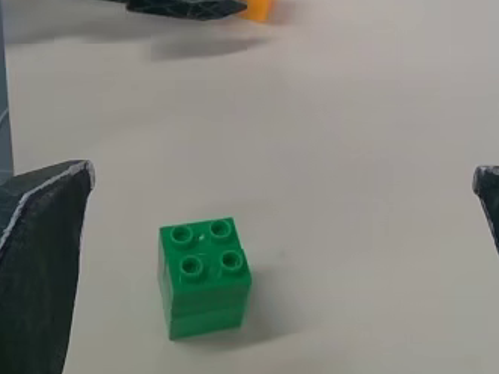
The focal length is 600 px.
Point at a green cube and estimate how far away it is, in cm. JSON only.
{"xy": [205, 270], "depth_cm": 22.4}
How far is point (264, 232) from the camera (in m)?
0.281
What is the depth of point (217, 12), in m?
0.381
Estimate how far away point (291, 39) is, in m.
0.390
